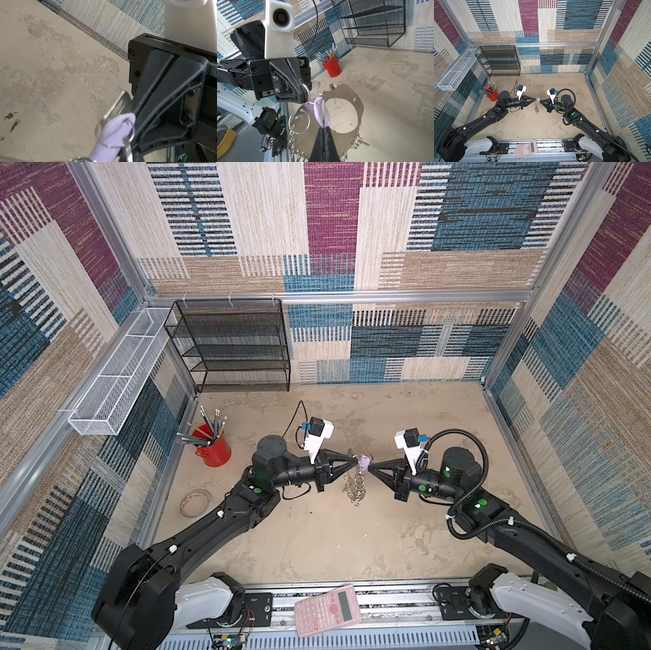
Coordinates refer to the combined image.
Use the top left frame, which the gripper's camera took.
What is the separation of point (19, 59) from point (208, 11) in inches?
17.14

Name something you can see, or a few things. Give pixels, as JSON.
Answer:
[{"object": "lilac key", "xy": [110, 141]}]

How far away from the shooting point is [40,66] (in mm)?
518

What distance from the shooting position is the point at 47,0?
2.371 ft

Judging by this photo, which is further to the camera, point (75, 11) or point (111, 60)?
point (75, 11)

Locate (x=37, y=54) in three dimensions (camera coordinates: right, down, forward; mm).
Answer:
(-160, -63, 536)

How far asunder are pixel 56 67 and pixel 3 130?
0.181 metres

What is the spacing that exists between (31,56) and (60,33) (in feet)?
0.444

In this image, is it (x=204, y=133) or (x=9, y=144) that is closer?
(x=204, y=133)

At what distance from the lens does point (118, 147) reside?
126 mm

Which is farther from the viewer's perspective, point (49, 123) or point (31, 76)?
point (31, 76)

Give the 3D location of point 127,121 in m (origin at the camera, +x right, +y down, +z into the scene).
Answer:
(0.011, 0.019, 0.128)

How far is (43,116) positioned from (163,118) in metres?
0.321

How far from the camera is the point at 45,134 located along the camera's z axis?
419 mm

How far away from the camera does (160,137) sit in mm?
153

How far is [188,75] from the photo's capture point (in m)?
0.155

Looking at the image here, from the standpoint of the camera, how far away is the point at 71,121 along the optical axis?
1.510 ft

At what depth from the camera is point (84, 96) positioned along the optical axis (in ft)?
1.704
